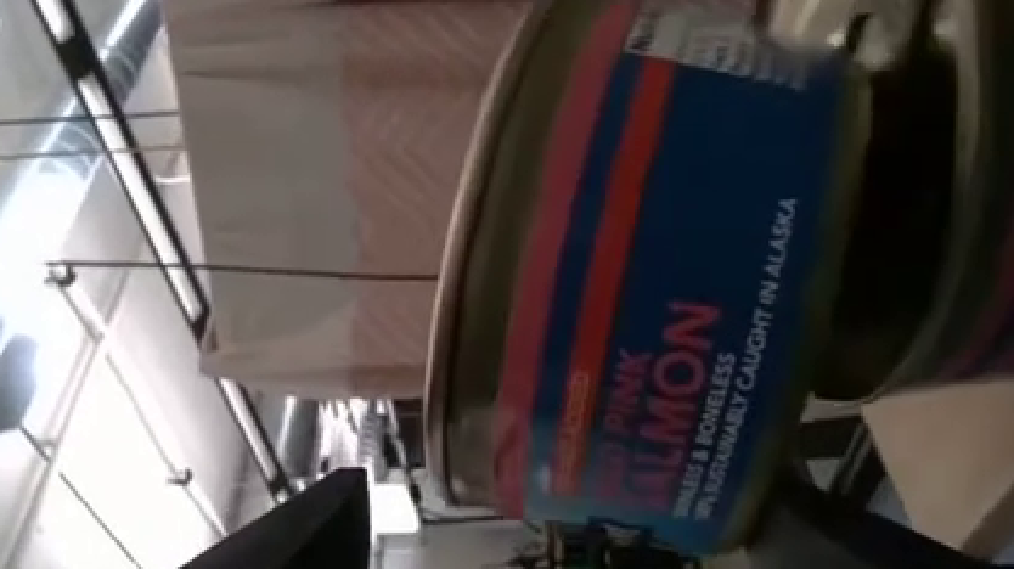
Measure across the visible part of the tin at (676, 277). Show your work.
Actual size ≈ 4.2 cm
Opposite edges: (452, 227), (827, 311)
Size in pixels = √((827 - 452)² + (311 - 227)²) = 384 px
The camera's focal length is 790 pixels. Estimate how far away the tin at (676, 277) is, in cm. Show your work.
Depth = focal length · actual size / size in pixels = 790 · 4.2 / 384 = 8.6 cm
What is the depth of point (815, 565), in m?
0.083
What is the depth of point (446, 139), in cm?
158.3
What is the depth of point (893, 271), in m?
0.102
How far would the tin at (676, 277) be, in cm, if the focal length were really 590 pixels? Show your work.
Depth = focal length · actual size / size in pixels = 590 · 4.2 / 384 = 6.5 cm
